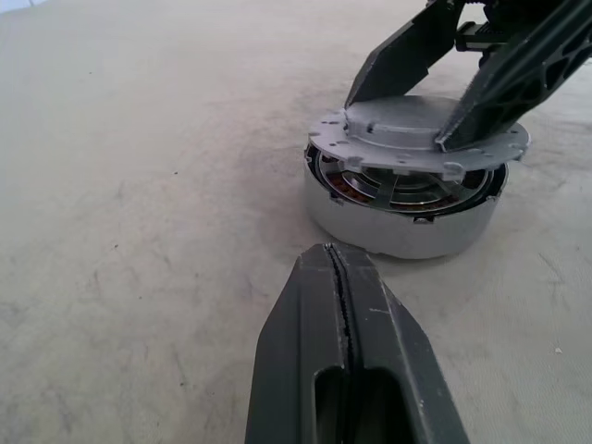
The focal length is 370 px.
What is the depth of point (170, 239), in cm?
15.4
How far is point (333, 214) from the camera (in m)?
0.141
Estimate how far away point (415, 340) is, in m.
0.064
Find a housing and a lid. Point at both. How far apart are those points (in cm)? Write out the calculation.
Housing: at (398, 217), depth ≈ 12.5 cm
Lid: at (421, 139), depth ≈ 13.6 cm
Gap in the image plane ≈ 3.2 cm
Depth gap = 13.6 - 12.5 = 1.1 cm
Distance = sqrt(gap in the image plane^2 + depth gap^2) = sqrt(3.2^2 + 1.1^2) = 3.4 cm
